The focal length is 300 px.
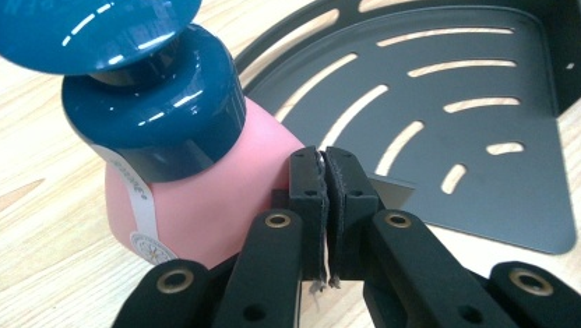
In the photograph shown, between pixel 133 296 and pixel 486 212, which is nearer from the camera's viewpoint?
pixel 133 296

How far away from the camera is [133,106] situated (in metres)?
0.06

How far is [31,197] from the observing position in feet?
0.64

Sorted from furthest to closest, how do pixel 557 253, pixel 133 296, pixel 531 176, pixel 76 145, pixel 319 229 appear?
pixel 76 145 > pixel 531 176 > pixel 557 253 > pixel 319 229 > pixel 133 296

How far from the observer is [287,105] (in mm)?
225

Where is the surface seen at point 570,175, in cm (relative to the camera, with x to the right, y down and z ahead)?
(17.8, 0.7, 19.0)

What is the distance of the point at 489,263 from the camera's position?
0.544 feet

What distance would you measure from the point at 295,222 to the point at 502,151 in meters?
0.19

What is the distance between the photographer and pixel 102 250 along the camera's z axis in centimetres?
17.6

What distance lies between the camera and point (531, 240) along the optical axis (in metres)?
0.17

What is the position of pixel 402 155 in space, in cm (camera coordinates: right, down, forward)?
(7.5, -0.6, 20.0)

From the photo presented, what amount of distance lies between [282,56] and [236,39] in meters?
0.05

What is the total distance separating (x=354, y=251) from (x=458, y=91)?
0.644 feet

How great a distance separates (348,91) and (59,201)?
0.21 meters

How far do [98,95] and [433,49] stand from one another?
0.842ft

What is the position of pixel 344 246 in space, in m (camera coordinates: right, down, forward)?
(0.015, 0.022, 0.083)

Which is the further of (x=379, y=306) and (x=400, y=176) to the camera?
(x=400, y=176)

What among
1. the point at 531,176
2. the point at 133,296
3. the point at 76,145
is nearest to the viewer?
the point at 133,296

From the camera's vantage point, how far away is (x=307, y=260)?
8.3cm

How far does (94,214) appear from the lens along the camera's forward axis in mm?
188

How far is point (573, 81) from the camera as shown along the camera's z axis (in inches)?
7.94

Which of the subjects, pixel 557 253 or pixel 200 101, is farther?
pixel 557 253
